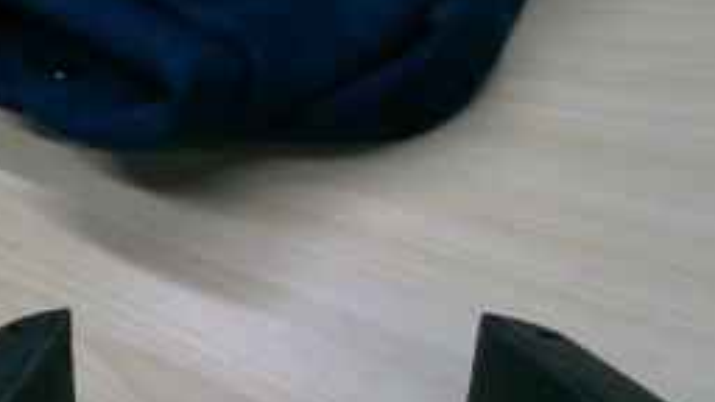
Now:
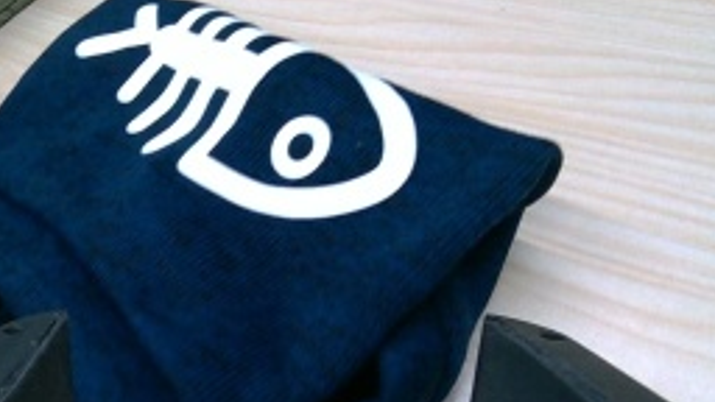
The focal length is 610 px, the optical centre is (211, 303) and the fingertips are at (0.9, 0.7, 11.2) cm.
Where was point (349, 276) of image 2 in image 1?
out of view
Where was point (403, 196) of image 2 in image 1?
out of view
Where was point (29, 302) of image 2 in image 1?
[85, 14]
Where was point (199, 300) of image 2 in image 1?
out of view
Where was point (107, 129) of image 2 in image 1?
out of view
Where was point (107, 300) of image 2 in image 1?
[159, 6]
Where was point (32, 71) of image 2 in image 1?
out of view
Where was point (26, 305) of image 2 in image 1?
[81, 18]
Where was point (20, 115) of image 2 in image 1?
out of view
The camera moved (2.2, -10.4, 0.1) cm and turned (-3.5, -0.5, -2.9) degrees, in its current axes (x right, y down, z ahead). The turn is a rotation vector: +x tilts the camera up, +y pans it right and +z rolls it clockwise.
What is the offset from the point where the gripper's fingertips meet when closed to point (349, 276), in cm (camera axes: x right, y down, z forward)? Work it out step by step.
Match in image 1: out of view, so can't triangulate
Estimated depth ≈ 17.3 cm
Right of the camera = (x - centre x) × depth / focal length = (349 - 211) × 17.3 / 610 = 3.9 cm
Down from the camera = (y - centre y) × depth / focal length = (276 - 303) × 17.3 / 610 = -0.8 cm
From the fingertips = (right, down, depth) - fingertips = (3.9, -0.8, 17.3) - (0.9, 0.7, 11.2) = (3.0, -1.5, 6.1) cm
Between the fingers? no
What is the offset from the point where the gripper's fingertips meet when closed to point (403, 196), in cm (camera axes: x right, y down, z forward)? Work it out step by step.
Match in image 1: out of view, so can't triangulate
Estimated depth ≈ 17.6 cm
Right of the camera = (x - centre x) × depth / focal length = (403 - 211) × 17.6 / 610 = 5.5 cm
Down from the camera = (y - centre y) × depth / focal length = (196 - 303) × 17.6 / 610 = -3.1 cm
From the fingertips = (right, down, depth) - fingertips = (5.5, -3.1, 17.6) - (0.9, 0.7, 11.2) = (4.6, -3.8, 6.4) cm
Between the fingers? no
